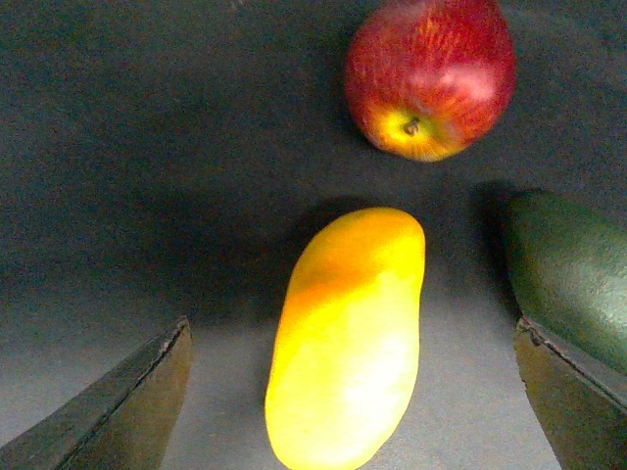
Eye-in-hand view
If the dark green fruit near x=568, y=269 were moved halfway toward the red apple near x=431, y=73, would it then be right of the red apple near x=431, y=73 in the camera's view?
yes

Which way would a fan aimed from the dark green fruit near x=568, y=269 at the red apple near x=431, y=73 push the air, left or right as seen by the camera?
left

